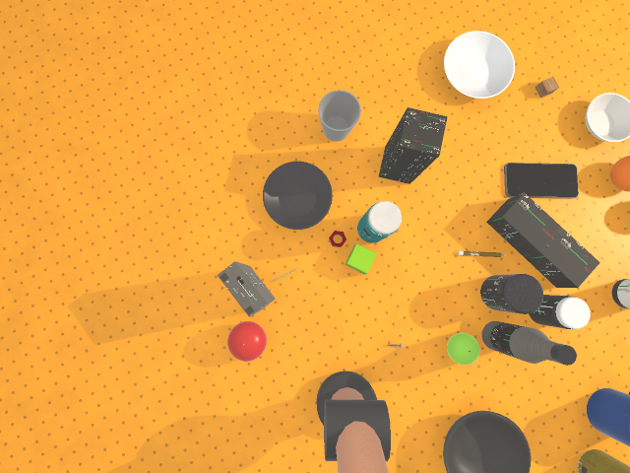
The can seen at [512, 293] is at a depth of seventy-four centimetres.
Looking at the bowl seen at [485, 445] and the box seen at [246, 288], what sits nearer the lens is the box.
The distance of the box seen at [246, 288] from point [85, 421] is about forty-seven centimetres.
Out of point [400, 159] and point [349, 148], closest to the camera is point [400, 159].
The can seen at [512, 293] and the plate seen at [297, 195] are forty-six centimetres apart.
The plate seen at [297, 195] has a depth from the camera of eighty-six centimetres.
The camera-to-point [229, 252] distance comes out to eighty-five centimetres.
